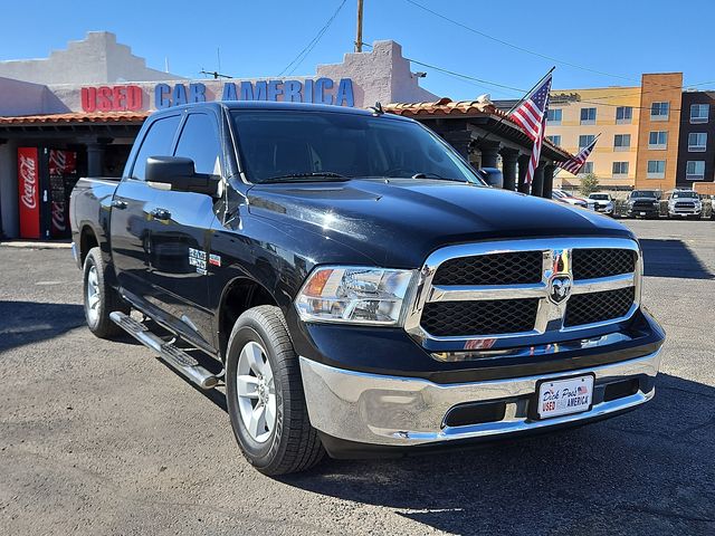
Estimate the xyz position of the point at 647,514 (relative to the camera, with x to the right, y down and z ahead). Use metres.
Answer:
(1.31, 1.11, 2.94)

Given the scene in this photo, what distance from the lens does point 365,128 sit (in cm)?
448

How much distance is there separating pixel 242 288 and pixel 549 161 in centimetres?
2256

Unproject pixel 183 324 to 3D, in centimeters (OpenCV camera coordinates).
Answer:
(-113, 37, 422)

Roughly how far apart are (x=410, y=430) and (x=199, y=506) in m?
1.09

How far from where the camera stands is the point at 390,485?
3.21 meters

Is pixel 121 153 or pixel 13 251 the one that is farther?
pixel 121 153

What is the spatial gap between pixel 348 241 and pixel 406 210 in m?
0.36

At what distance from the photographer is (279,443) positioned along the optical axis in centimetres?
301

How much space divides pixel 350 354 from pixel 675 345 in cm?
466

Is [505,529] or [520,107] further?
[520,107]

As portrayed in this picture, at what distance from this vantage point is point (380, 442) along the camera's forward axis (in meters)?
2.67

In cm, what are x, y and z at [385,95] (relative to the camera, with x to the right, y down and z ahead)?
(63, -383, 1445)

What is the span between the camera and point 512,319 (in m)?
2.83

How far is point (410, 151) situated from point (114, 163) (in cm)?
1662

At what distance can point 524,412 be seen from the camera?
2768 mm

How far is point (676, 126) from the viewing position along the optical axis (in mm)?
59938

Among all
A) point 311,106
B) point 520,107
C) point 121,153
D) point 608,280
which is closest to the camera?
point 608,280

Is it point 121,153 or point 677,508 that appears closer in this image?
point 677,508

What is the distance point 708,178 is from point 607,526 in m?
67.3

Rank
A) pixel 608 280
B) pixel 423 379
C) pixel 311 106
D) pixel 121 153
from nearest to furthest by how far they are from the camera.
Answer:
pixel 423 379, pixel 608 280, pixel 311 106, pixel 121 153

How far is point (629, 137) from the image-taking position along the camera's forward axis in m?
63.1

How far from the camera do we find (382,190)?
3416mm
